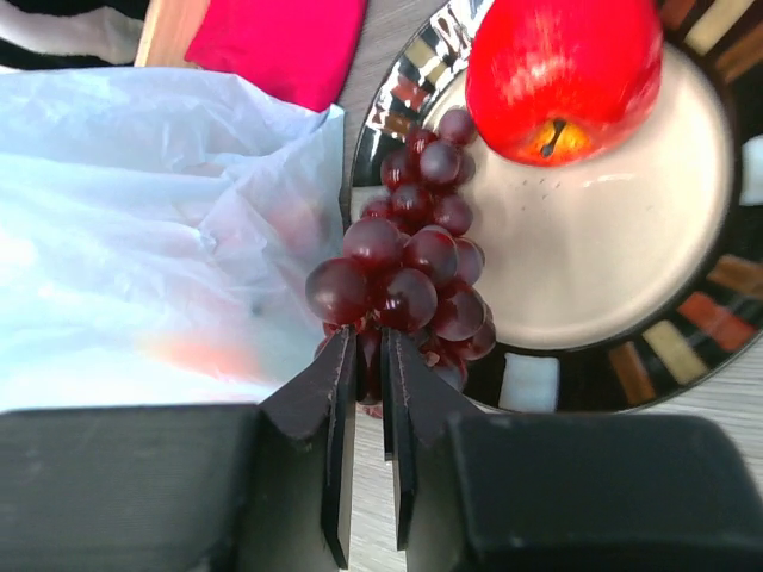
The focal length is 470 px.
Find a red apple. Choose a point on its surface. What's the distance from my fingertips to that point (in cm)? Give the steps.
Where the fingertips would meet: pixel (374, 342), depth ~ 14.9 cm
Red apple: pixel (563, 74), depth ~ 16.5 cm
Ahead = object depth - fingertip depth = 16.5 - 14.9 = 1.6 cm
Right of the fingertips ~ 6.7 cm
Down from the fingertips ~ -9.3 cm
Distance = sqrt(ahead**2 + right**2 + down**2) = sqrt(1.6**2 + 6.7**2 + (-9.3)**2) = 11.6 cm
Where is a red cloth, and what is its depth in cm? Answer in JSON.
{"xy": [292, 47], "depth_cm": 33.2}
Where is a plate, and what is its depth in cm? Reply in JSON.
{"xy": [621, 283], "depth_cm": 21.2}
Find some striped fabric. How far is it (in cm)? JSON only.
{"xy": [45, 35], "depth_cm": 35.3}
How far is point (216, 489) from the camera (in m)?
0.032
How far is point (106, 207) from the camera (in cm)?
20.0
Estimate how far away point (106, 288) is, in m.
0.184
